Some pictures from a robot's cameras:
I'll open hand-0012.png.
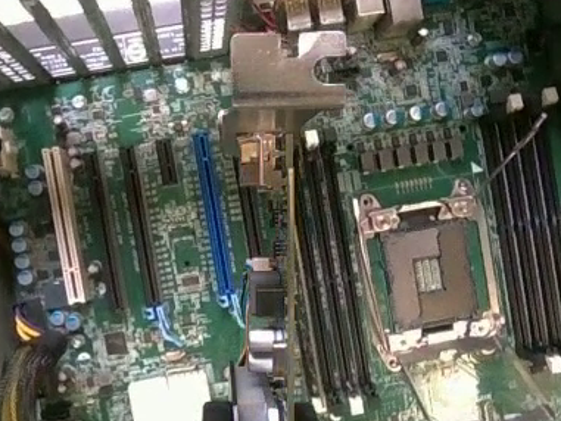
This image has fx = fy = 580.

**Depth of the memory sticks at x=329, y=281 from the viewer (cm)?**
32.8 cm.

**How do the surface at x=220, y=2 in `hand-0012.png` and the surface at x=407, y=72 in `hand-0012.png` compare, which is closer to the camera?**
The surface at x=220, y=2 in `hand-0012.png`.

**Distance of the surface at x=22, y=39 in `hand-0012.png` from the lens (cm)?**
25.0 cm.

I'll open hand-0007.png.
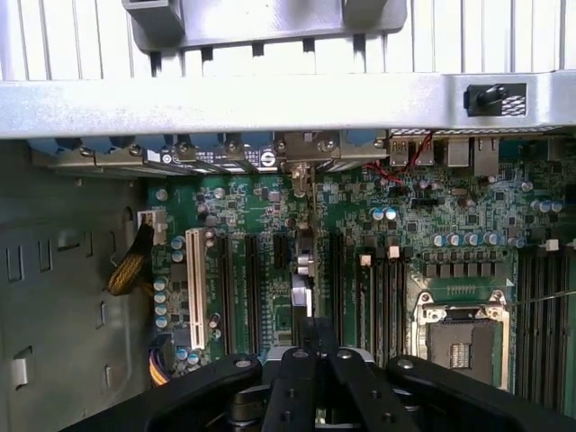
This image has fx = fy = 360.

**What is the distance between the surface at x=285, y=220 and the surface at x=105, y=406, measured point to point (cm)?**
16.1 cm.

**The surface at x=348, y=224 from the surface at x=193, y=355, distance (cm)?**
15.1 cm.

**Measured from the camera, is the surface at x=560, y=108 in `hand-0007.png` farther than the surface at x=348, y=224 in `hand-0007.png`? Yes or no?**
No.

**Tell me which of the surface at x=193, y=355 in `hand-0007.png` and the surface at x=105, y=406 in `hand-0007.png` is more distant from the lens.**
The surface at x=193, y=355 in `hand-0007.png`.

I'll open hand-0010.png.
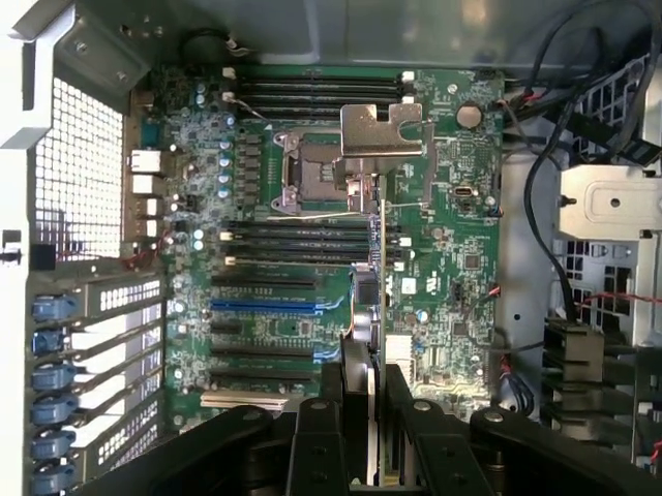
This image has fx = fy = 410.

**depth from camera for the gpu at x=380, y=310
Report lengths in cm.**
14.2 cm.

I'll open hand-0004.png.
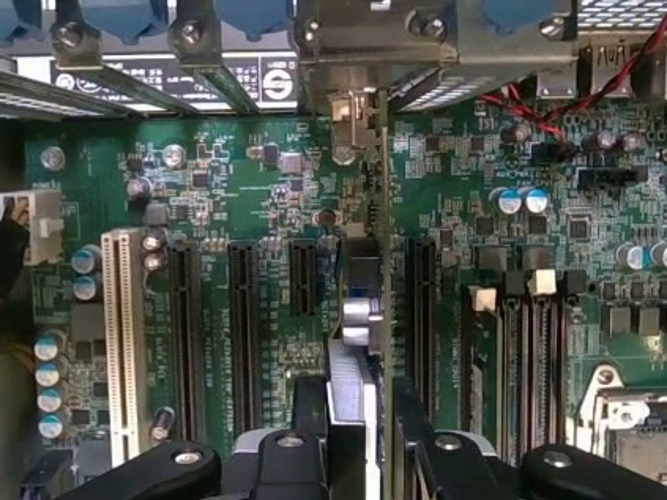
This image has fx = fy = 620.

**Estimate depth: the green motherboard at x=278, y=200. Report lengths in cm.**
21.5 cm.

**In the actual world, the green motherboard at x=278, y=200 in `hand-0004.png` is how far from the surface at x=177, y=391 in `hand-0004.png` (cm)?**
7.5 cm.

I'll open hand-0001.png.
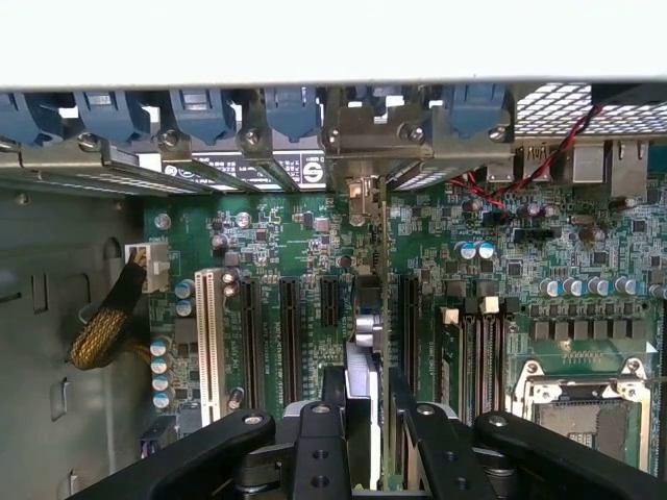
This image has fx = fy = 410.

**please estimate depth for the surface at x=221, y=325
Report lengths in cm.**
21.2 cm.

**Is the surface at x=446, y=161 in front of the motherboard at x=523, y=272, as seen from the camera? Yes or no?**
Yes.

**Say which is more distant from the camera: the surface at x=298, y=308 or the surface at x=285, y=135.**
The surface at x=298, y=308.

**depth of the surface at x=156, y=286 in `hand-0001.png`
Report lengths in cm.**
19.9 cm.

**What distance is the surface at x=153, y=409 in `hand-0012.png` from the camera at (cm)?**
31.3 cm.

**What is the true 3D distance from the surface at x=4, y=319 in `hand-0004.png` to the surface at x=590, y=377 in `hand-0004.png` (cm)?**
20.4 cm.

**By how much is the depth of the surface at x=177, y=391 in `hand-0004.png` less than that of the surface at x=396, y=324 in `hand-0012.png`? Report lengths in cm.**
11.6 cm.

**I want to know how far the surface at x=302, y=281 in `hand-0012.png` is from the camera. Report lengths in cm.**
32.8 cm.

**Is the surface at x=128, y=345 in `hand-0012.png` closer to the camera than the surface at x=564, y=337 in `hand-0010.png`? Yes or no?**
No.

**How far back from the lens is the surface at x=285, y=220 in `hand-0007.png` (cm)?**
26.1 cm.

